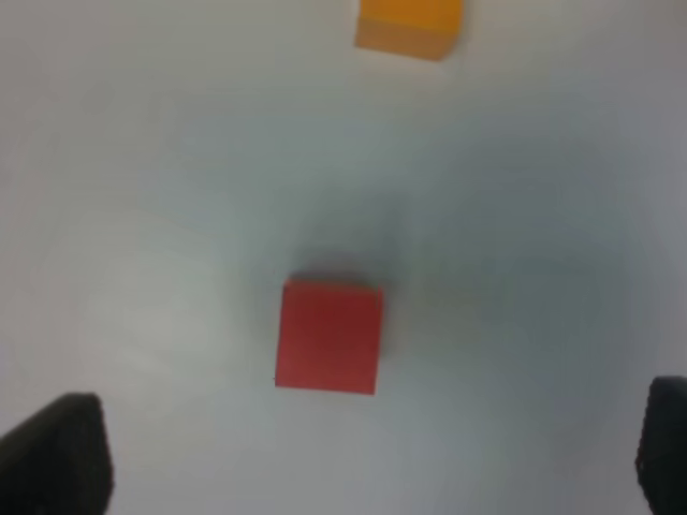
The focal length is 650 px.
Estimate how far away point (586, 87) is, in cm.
29.8
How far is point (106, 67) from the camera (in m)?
0.284
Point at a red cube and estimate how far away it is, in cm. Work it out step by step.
Location: (330, 338)
Endpoints: (279, 330), (380, 340)
Size in the image = sqrt((380 - 279)^2 + (340 - 330)^2) = 101 px
True size ≈ 3.9 cm
Depth = focal length * true size / size in the image = 650 * 3.9 / 101 = 25.1 cm
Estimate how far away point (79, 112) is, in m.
0.283
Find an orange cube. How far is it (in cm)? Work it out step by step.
Location: (408, 26)
Endpoints: (356, 30), (459, 30)
Size in the image = 459 - 356 = 103 px
True size ≈ 4.1 cm
Depth = focal length * true size / size in the image = 650 * 4.1 / 103 = 25.9 cm
